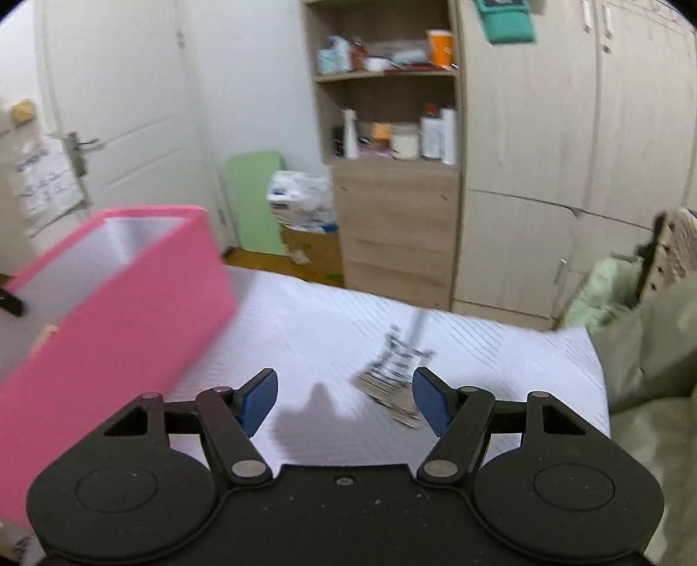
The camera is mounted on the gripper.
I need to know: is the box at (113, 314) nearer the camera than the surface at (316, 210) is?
Yes.

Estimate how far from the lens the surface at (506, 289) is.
1.008 m.

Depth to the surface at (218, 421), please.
0.074 m.

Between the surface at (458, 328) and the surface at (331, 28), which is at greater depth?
The surface at (331, 28).

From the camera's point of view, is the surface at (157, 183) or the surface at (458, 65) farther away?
The surface at (157, 183).

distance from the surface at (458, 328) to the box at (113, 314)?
0.256 m.

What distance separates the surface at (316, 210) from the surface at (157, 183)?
0.781 m.

